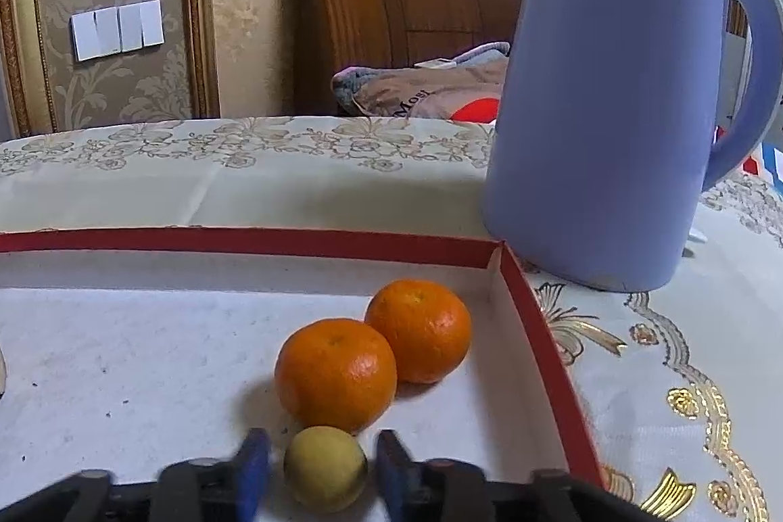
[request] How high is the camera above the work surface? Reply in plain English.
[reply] The camera is at 15.2 centimeters.
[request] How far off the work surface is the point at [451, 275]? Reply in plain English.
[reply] It's 1.7 centimeters up.
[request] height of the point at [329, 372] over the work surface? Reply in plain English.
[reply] Its height is 3.5 centimeters.
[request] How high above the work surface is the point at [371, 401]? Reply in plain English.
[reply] Its height is 2.6 centimeters.
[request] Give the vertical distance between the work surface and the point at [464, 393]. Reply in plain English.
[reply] Its height is 0.0 centimeters.
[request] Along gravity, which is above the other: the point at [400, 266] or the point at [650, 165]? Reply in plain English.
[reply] It's the point at [650, 165].
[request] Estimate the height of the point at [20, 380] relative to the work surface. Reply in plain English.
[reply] Its height is 0.0 centimeters.
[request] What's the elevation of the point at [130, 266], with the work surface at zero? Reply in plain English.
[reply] It's 1.6 centimeters up.
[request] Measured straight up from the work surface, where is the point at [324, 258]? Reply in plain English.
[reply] It's 2.2 centimeters up.
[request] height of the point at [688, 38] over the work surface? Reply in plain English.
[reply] It's 15.4 centimeters up.
